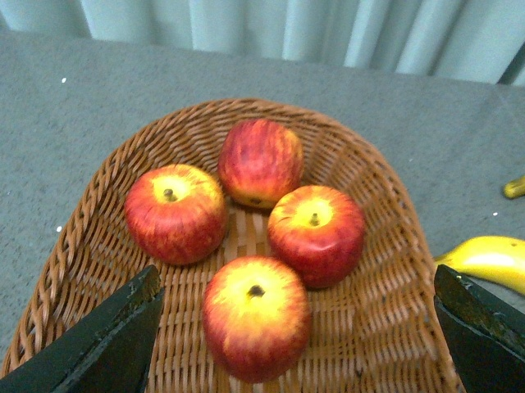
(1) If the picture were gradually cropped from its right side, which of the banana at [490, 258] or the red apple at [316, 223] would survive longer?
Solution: the red apple
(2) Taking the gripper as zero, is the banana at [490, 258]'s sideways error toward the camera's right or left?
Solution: right
